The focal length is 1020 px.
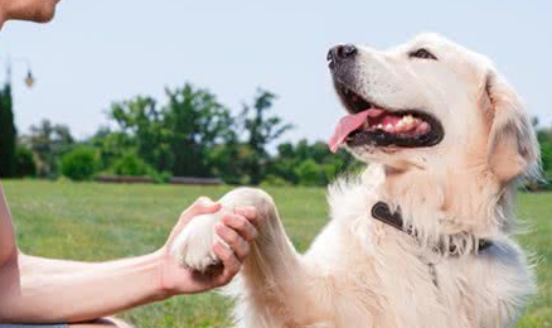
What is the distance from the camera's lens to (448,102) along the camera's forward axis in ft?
12.0

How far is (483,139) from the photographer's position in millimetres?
3609

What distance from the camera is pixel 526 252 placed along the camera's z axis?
12.0 ft

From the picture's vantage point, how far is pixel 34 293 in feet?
8.99

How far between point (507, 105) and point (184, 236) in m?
1.39

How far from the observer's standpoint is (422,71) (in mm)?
3688

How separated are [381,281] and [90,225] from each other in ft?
35.9

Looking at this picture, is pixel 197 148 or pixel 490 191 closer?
pixel 490 191

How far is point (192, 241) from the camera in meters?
2.70

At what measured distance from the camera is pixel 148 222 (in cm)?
1453

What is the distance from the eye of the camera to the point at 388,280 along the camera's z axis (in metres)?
3.32

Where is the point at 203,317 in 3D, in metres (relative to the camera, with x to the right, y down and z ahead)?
(-0.44, 0.94, 6.25)

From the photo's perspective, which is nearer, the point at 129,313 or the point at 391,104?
the point at 391,104

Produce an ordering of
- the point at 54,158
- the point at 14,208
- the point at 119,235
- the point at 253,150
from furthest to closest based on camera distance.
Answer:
the point at 54,158 → the point at 253,150 → the point at 14,208 → the point at 119,235

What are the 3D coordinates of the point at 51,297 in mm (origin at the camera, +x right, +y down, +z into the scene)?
(-599, 354, 2725)

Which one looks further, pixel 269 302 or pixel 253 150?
pixel 253 150

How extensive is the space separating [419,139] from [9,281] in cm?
155

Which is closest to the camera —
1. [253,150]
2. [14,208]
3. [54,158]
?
[14,208]

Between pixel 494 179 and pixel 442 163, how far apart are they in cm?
19

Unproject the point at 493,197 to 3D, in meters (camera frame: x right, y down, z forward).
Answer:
(0.75, 0.12, 3.53)

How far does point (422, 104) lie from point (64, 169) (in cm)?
3186

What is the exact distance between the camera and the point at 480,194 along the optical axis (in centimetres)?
355

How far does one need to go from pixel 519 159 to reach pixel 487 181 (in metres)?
0.14
